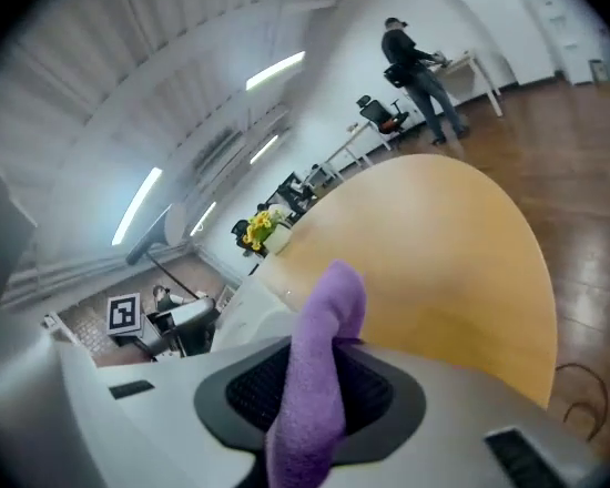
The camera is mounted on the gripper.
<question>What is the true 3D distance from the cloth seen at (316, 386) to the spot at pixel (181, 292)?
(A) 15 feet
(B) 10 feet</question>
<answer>(A) 15 feet</answer>
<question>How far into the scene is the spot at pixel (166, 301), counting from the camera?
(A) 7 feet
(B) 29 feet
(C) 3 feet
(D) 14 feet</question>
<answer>(A) 7 feet</answer>
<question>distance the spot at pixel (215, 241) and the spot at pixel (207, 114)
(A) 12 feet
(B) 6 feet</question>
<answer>(A) 12 feet</answer>
